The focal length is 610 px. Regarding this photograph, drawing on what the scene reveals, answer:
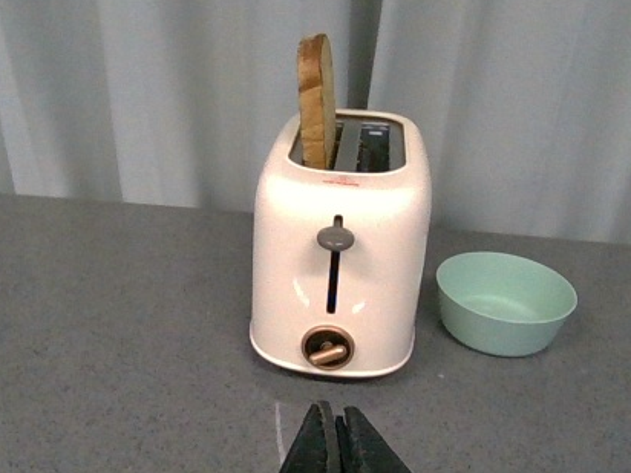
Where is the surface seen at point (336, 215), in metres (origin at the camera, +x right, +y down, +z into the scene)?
(0.013, -0.013, 0.406)

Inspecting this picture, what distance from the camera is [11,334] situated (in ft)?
1.682

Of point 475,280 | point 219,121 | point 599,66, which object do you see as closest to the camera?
point 475,280

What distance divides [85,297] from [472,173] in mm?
454

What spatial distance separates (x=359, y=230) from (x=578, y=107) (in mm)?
399

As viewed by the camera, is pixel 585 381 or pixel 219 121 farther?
pixel 219 121

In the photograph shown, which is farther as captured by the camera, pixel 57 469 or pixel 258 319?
pixel 258 319

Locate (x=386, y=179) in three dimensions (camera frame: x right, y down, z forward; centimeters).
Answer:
(4.8, -3.8, 42.9)

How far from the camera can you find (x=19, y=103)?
71.2 cm

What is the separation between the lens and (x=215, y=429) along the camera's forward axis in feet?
1.382

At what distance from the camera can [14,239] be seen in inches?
26.76

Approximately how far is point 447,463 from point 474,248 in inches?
13.87

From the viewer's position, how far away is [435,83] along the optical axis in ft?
2.271

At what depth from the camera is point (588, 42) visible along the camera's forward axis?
65.6cm

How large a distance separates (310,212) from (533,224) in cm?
43.3

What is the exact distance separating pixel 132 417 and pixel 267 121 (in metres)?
0.386

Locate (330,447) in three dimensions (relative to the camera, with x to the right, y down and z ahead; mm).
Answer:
(2, 29, 83)

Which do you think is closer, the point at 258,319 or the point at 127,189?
the point at 258,319

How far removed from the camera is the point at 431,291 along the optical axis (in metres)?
0.616

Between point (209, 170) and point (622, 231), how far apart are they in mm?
504

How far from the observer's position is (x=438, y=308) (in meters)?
0.589

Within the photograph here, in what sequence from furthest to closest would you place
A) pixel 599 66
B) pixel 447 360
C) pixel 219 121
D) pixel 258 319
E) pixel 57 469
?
pixel 219 121 → pixel 599 66 → pixel 447 360 → pixel 258 319 → pixel 57 469

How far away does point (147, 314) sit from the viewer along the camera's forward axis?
1.807ft
